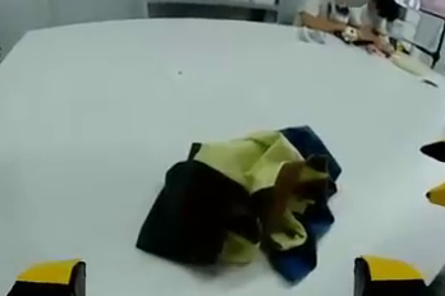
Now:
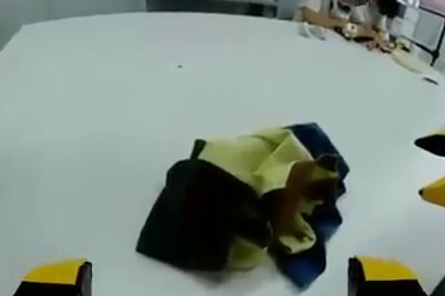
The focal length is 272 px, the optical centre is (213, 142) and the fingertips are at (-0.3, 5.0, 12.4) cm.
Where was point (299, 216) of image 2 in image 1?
[290, 214]
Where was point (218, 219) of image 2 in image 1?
[213, 217]
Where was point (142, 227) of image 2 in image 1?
[142, 225]
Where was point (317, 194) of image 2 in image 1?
[308, 193]
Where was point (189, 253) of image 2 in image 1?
[188, 250]
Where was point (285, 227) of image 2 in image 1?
[276, 225]
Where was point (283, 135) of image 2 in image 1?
[274, 137]
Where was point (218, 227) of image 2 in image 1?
[212, 225]
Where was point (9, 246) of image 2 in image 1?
[14, 245]
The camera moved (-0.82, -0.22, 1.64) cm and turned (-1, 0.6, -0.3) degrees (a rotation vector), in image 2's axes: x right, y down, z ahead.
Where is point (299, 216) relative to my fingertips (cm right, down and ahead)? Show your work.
Match in image 1: (290, 214)
Lens distortion: too large to triangulate
Depth by eye ≈ 25.1 cm
Right of the camera ≈ 8.5 cm
Down from the camera ≈ 7.3 cm
Offset = (right, down, depth) − fingertips = (8.5, 7.3, 25.1) − (-0.3, 5.0, 12.4) = (8.8, 2.3, 12.7) cm
Between the fingers? no
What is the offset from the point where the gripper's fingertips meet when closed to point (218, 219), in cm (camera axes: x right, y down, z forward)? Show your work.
Match in image 1: (213, 217)
Lens distortion: small
With the camera's turn undone = (213, 217) rotated by (1, -0.6, 0.3) degrees = (210, 212)
Disparity in x = 210 − 218 = -8 px, too small to triangulate
Depth by eye ≈ 21.8 cm
Right of the camera ≈ 0.5 cm
Down from the camera ≈ 6.4 cm
Offset = (right, down, depth) − fingertips = (0.5, 6.4, 21.8) − (-0.3, 5.0, 12.4) = (0.8, 1.4, 9.4) cm
Between the fingers? no
